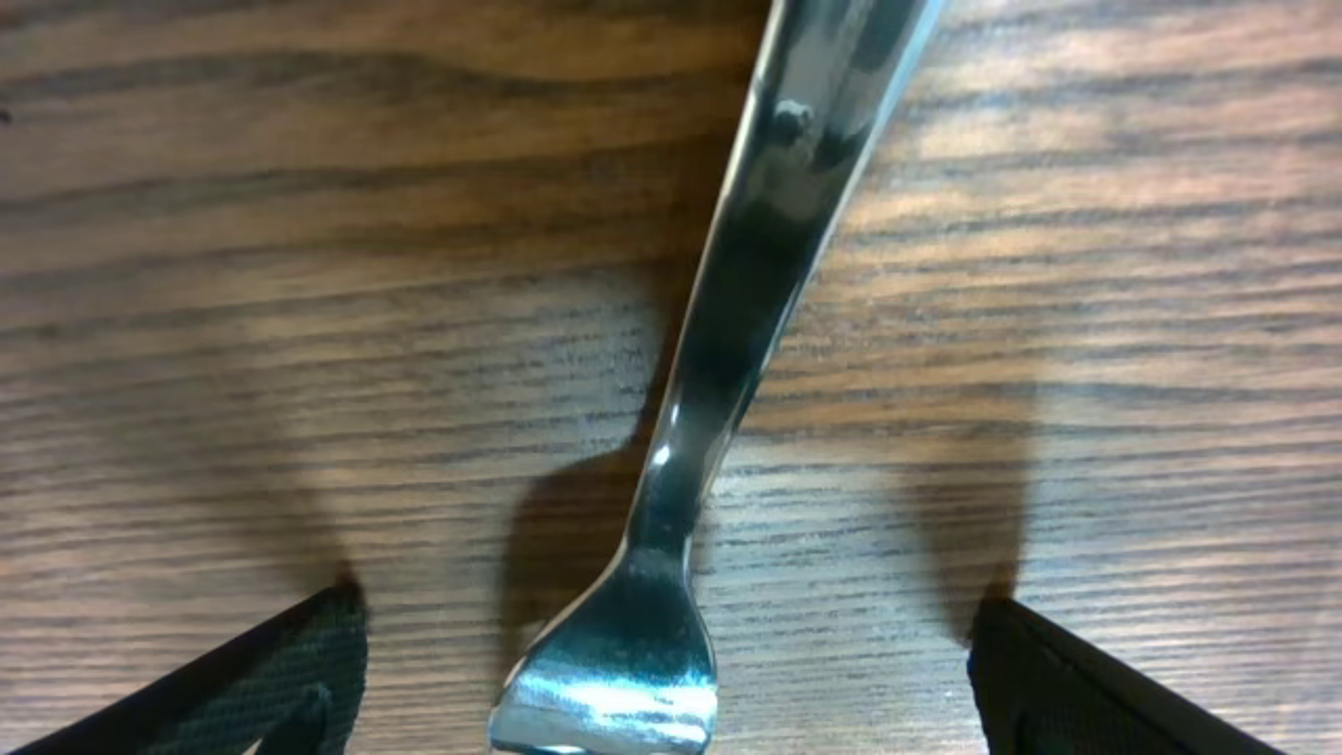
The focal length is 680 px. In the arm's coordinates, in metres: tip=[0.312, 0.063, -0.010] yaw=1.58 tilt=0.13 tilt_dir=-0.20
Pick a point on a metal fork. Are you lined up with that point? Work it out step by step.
Metal fork: pixel (613, 682)
Spot straight below the gripper: (666, 620)
Offset right in the picture ≈ -0.006 m
Offset up in the picture ≈ 0.006 m (as if seen from straight overhead; perspective puts the point's pixel below the landing spot)
Picture right, in the arm's axes = (cos(yaw), sin(yaw)) = (cos(1.58), sin(1.58)) = (-0.009, 1.000)
Picture up, in the arm's axes = (-sin(yaw), cos(yaw)) = (-1.000, -0.009)
Move = offset right · picture right + offset up · picture up = -0.006 · (-0.009, 1.000) + 0.006 · (-1.000, -0.009) = (-0.006, -0.006) m
Target = tip + move = (0.312, 0.063) + (-0.006, -0.006) = (0.306, 0.057) m
Distance to move = √((-0.006)² + (-0.006)²) = 0.008 m
Lined up (within 0.02 m)? 0.008 < 0.02, so yes
